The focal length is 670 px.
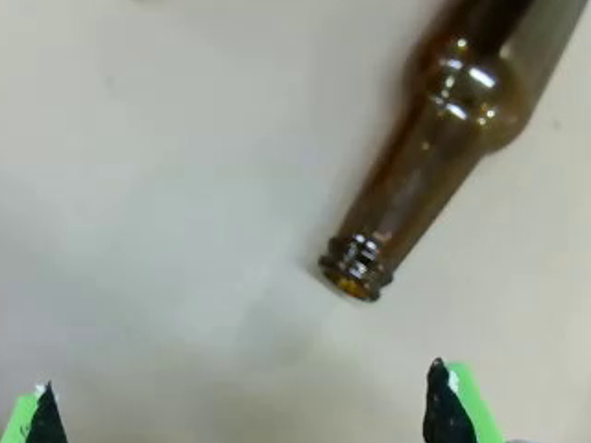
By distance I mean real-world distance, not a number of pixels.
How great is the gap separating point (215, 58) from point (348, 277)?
0.098 m

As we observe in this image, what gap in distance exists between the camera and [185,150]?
0.811ft

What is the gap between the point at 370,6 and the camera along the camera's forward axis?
26.5 cm

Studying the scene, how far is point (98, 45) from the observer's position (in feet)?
0.825

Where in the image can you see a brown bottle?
(464, 95)

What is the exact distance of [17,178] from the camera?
24.0 cm

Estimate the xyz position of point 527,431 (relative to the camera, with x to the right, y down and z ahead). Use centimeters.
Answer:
(9.1, 7.9, 24.2)

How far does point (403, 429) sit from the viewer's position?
23.9cm

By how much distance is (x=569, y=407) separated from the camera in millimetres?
245

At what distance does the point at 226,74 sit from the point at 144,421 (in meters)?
0.134

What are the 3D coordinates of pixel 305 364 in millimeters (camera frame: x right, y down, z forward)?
(4, 51, 239)

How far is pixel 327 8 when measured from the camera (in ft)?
0.864

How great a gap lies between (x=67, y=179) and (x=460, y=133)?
148 millimetres

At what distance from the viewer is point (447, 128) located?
0.805 ft

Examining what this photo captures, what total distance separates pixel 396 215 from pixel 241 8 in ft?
0.334
